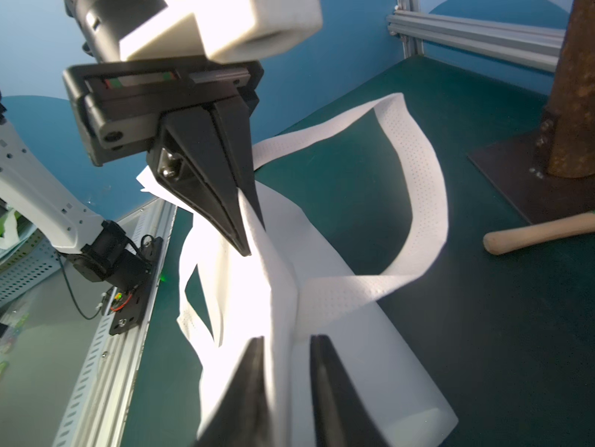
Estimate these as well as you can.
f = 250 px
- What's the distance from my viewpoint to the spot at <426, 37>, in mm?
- From where the picture was taken, the spot at <426, 37> is about 554 mm away.
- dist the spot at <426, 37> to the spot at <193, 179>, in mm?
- The actual distance between the spot at <426, 37> and the spot at <193, 179> is close to 639 mm.
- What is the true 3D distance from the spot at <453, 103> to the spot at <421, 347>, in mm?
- distance from the spot at <453, 103> to the spot at <421, 347> is roughly 406 mm
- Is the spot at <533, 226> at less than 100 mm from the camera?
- no
